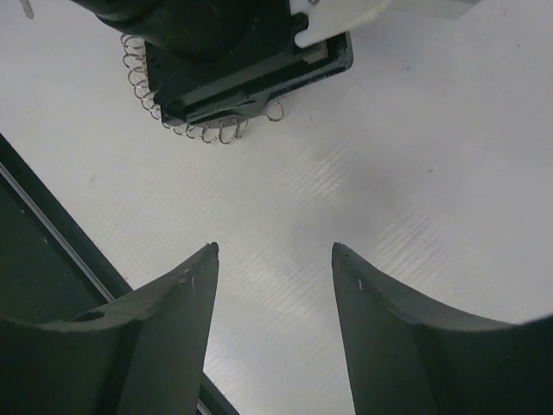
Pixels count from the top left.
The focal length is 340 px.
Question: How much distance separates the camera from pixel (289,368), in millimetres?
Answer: Depth: 285 mm.

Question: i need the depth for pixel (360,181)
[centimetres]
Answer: About 26.1 cm from the camera.

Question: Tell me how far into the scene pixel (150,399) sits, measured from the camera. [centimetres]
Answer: It's about 7.4 cm away.

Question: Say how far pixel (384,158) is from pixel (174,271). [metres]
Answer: About 0.196 m, straight-line.

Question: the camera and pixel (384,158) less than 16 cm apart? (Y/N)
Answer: N

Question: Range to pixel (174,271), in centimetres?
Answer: 10.8 cm or so.

